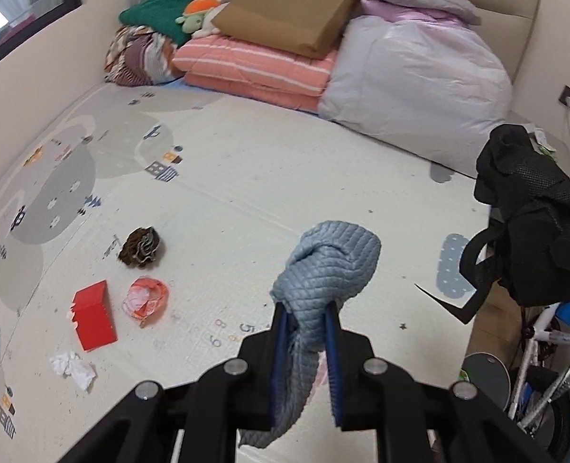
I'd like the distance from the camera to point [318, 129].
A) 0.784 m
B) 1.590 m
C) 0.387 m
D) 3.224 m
A
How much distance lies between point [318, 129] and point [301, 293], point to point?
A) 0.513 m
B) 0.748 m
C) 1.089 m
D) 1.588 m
B
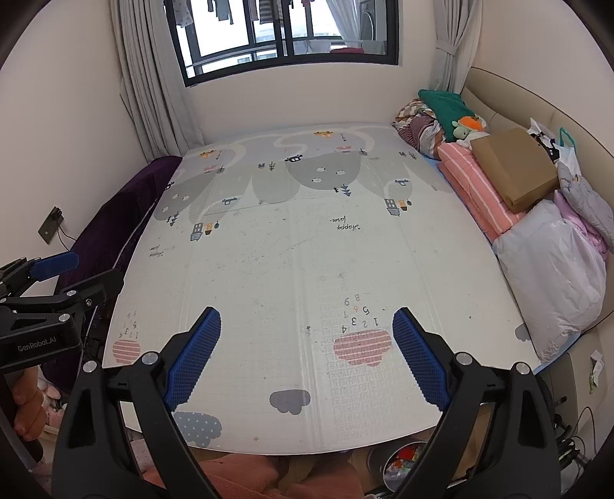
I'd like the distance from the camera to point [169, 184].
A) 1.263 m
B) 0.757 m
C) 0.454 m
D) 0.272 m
A
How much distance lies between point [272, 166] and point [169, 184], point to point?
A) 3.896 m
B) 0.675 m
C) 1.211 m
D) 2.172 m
B
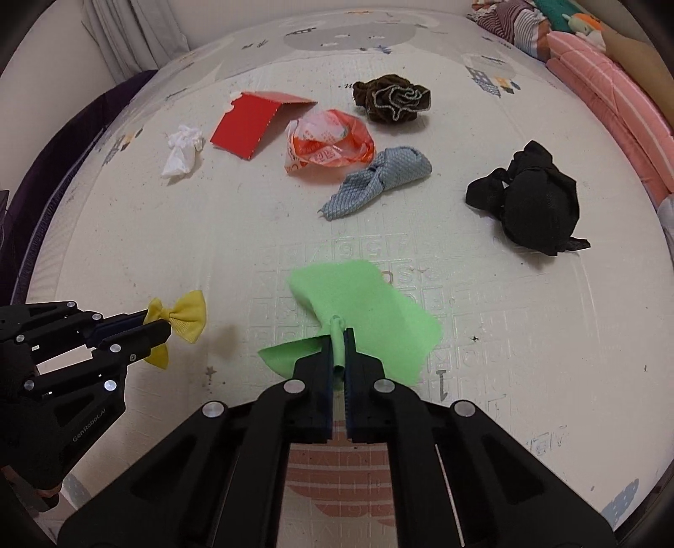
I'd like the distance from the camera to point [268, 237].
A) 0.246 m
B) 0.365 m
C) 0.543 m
A
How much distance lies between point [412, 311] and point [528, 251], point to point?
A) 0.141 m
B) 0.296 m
A
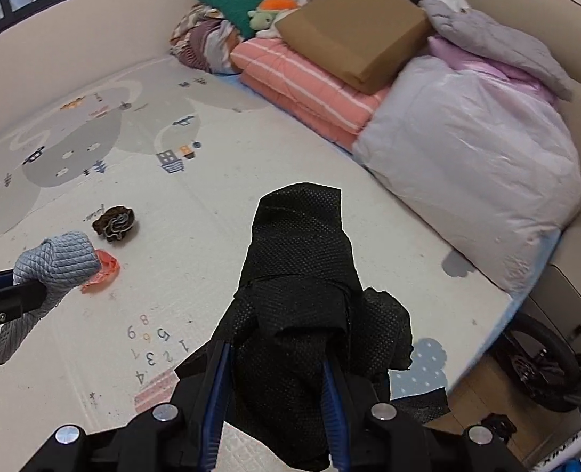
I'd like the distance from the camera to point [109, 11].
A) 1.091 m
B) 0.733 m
A
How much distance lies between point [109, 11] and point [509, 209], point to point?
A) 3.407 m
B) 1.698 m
B
